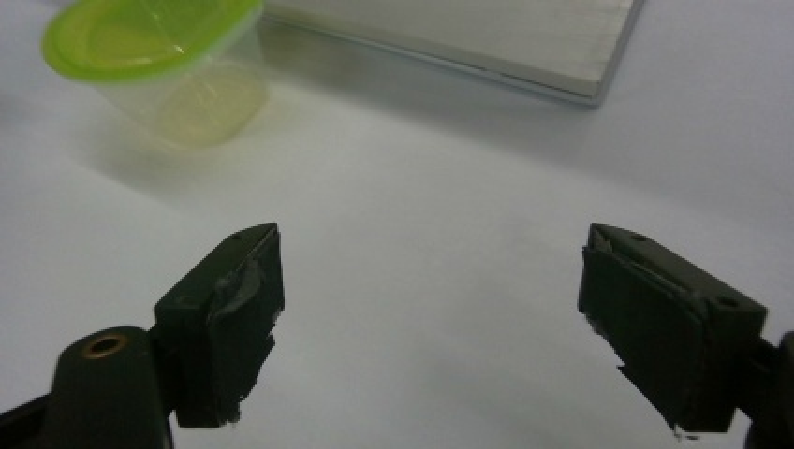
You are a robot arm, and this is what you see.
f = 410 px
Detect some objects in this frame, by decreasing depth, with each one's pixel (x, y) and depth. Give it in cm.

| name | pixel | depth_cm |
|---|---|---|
| white rectangular board | [570, 49] | 21.5 |
| clear plastic container | [190, 72] | 17.4 |

